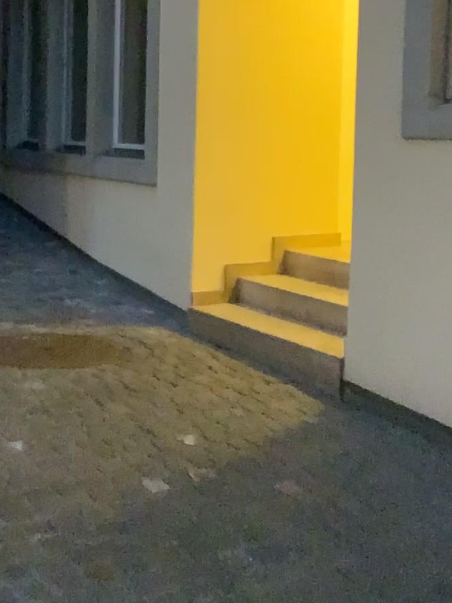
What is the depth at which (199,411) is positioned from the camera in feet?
14.0

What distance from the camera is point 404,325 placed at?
4.22 m

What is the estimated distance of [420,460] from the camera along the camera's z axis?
12.7 ft

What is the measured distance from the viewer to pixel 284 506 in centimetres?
342

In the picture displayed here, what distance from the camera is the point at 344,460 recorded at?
3.82 m

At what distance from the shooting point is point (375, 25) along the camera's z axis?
13.4ft

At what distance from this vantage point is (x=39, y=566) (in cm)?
293

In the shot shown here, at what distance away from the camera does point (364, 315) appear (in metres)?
4.47

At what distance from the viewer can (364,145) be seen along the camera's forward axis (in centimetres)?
426
